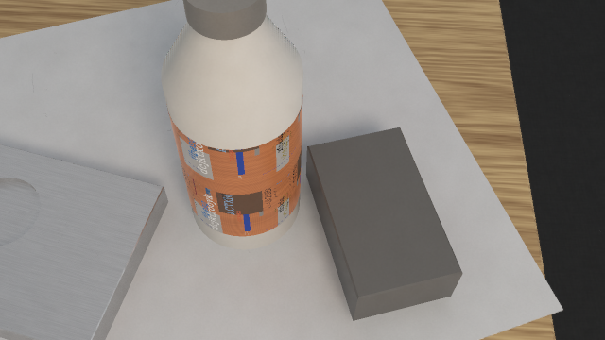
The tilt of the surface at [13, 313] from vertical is 90 deg.
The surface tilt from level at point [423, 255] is 0 deg.
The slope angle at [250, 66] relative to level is 62 deg.
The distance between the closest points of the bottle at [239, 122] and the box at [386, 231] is 0.3 inches.
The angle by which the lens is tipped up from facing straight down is 33 deg.
